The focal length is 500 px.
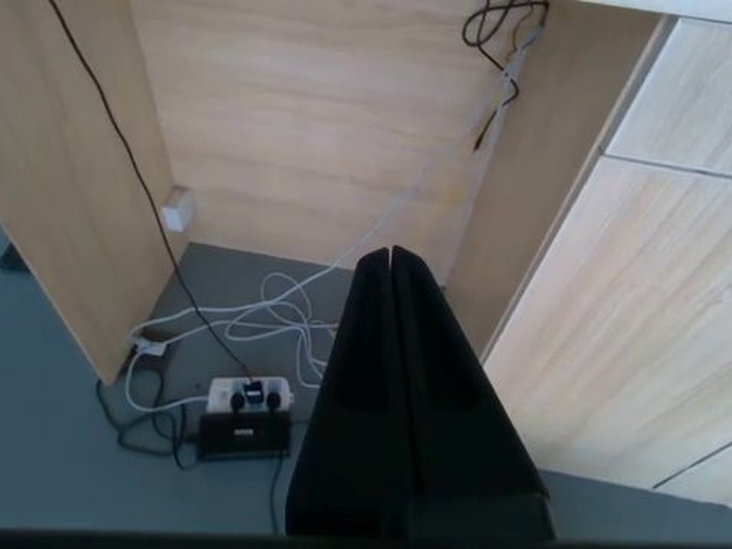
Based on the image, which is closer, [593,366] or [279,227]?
[593,366]

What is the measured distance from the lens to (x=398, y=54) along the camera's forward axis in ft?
3.02

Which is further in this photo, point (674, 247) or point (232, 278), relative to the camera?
point (232, 278)

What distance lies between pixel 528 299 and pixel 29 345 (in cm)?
112.0

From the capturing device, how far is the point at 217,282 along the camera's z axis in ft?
4.30

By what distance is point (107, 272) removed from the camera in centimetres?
100.8

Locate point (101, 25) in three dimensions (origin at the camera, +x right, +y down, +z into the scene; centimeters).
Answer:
(-44.5, -42.1, 86.0)

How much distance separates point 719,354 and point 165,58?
1057 mm

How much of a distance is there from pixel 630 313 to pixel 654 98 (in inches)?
11.94

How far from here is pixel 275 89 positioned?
100.7cm

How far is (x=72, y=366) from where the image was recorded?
3.745 feet

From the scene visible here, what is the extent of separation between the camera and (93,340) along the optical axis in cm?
100.8

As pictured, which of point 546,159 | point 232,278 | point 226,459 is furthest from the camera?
point 232,278

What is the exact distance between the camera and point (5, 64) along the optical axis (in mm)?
681

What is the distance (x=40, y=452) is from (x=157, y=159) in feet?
2.16

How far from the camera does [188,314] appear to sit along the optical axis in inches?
48.73

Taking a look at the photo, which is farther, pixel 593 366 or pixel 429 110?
pixel 429 110

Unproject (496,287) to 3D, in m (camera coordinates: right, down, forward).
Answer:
(0.204, 0.021, 0.783)

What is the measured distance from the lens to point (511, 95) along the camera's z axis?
918 mm

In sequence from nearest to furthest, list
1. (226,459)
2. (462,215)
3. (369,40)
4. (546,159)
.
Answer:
(546,159) < (369,40) < (226,459) < (462,215)

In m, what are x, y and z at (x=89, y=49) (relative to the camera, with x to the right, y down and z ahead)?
(-0.455, -0.371, 0.840)

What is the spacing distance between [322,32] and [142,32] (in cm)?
34.6

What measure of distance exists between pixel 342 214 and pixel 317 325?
0.920ft
